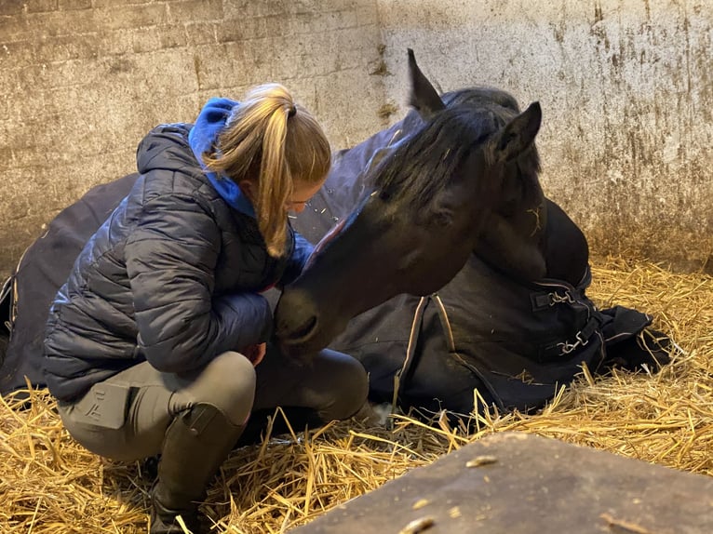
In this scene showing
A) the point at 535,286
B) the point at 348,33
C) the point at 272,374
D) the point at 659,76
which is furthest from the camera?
the point at 348,33

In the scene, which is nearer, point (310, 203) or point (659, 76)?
point (310, 203)

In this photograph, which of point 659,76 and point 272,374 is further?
point 659,76

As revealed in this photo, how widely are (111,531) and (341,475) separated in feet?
2.11

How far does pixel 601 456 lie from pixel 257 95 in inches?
46.4

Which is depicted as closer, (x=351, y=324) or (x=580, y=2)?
(x=351, y=324)

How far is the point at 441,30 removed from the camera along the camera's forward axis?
4.62 metres

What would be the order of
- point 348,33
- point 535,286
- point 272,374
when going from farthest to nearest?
point 348,33 → point 535,286 → point 272,374

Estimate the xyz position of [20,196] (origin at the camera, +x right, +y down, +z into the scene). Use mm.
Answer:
(-1571, -328, 3984)

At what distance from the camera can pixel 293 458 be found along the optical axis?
2.40 meters

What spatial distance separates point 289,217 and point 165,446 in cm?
127

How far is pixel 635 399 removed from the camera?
2697 mm

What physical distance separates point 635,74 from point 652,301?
3.53 ft

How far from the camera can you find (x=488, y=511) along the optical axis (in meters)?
1.22

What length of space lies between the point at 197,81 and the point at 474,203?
2.34 meters

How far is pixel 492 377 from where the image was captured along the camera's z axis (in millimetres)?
2871

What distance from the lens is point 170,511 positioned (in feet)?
7.18

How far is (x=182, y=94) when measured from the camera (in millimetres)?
4285

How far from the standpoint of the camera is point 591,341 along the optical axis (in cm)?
305

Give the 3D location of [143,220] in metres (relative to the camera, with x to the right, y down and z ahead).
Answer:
(-0.51, -0.11, 2.03)

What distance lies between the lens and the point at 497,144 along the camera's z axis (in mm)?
2383

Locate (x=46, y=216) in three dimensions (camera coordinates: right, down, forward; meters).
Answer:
(-1.48, -0.24, 4.06)

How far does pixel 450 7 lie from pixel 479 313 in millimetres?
2243
